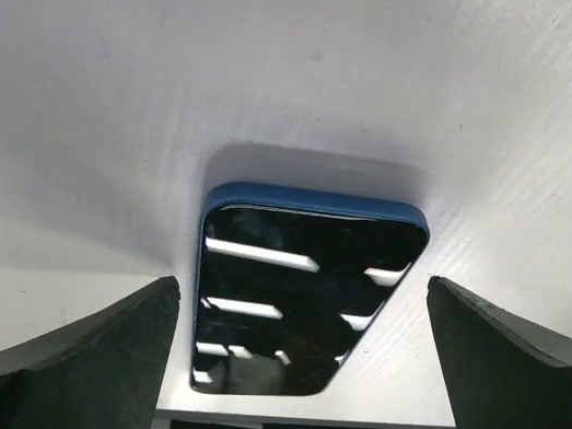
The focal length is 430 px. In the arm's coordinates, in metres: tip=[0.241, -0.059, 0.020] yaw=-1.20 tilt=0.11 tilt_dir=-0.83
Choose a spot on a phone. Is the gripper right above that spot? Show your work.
Phone: pixel (299, 267)
Going straight down, the gripper lands at: (302, 283)
Gap right in the image ~ -0.002 m
Gap up in the image ~ 0.008 m
Image right, in the arm's axes = (cos(yaw), sin(yaw)) = (cos(-1.20), sin(-1.20)) = (0.362, -0.932)
Image up, in the arm's axes = (-sin(yaw), cos(yaw)) = (0.932, 0.362)
Move = gap right * image right + gap up * image up = -0.002 * (0.362, -0.932) + 0.008 * (0.932, 0.362) = (0.007, 0.005) m
Target = tip + move = (0.241, -0.059) + (0.007, 0.005) = (0.248, -0.054) m
Distance to move = sqrt(0.007**2 + 0.005**2) = 0.009 m
Lined up (within 0.02 m)? 0.009 < 0.02, so yes
